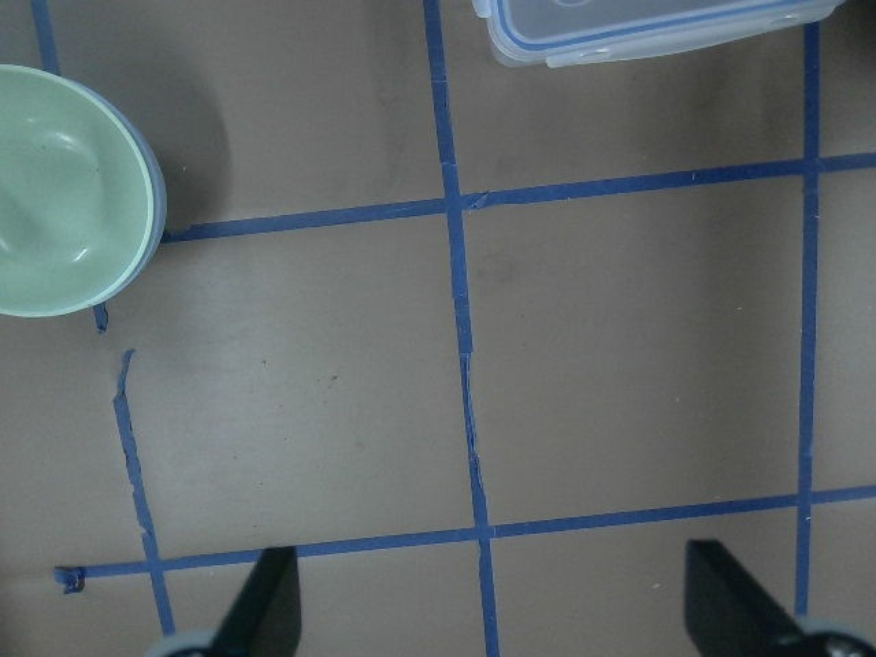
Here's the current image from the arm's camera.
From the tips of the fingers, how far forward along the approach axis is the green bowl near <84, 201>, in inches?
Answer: Something like 10.5 in.
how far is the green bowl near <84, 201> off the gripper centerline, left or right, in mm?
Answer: That's 244 mm to the left.
